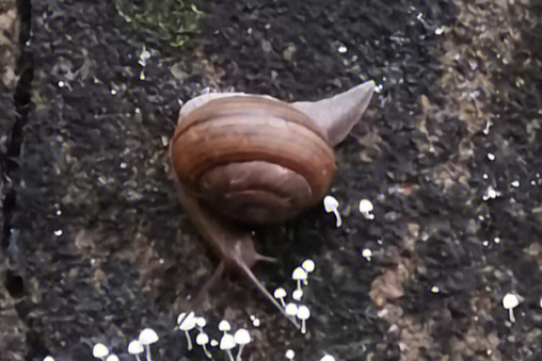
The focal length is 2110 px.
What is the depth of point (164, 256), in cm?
40.6
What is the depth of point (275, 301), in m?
0.403
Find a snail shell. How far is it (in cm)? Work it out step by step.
Position in the image: (257, 163)
Endpoints: (188, 214), (370, 81)
Span in the image = sqrt((370 - 188)**2 + (214 - 81)**2) = 225 px
Physical span ~ 4.2 cm
Depth = focal length * physical span / span in the image = 2110 * 4.2 / 225 = 39.4 cm
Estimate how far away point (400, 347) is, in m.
0.404
